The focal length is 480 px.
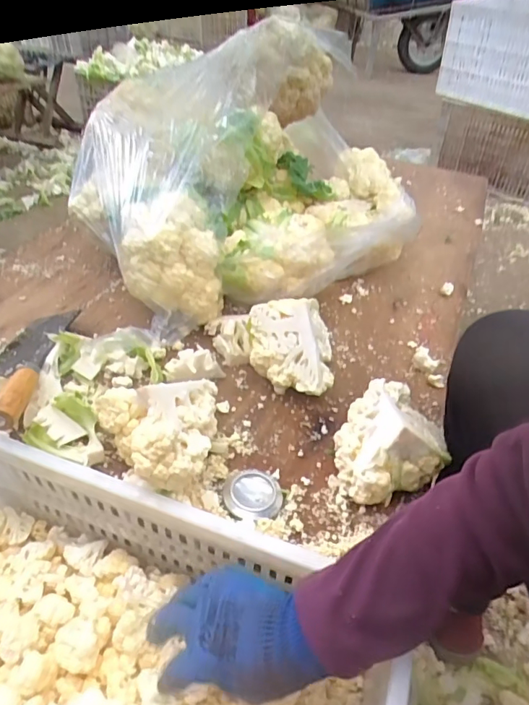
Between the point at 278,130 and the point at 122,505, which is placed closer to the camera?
the point at 122,505

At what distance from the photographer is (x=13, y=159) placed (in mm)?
1852

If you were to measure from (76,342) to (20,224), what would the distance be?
109.9cm

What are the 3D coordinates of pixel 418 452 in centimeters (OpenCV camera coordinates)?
(15.9, 10.3, 50.0)

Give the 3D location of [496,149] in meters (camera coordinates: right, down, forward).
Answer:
(0.779, -0.680, 1.623)

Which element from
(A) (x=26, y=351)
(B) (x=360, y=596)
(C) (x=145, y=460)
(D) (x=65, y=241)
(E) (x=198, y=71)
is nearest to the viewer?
(B) (x=360, y=596)

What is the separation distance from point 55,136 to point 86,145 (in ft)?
5.035

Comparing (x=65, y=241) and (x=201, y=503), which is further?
(x=65, y=241)

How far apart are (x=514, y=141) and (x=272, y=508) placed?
1.611m

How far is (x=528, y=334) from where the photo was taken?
510mm

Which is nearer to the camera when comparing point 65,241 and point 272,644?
point 272,644

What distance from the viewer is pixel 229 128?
2.166ft

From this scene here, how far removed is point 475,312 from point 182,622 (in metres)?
1.142

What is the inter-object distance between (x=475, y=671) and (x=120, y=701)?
0.470 metres

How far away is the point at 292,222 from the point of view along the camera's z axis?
28.94 inches

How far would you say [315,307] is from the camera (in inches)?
26.41

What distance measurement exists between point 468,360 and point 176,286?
14.76 inches

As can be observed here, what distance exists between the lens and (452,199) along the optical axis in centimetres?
112.4

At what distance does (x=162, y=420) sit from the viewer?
1.564 feet

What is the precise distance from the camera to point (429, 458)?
503mm

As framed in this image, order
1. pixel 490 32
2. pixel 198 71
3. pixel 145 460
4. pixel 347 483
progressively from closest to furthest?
pixel 145 460
pixel 347 483
pixel 198 71
pixel 490 32

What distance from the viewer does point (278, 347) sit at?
0.620 meters

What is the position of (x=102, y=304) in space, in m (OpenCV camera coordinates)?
(-0.259, -0.077, 0.772)
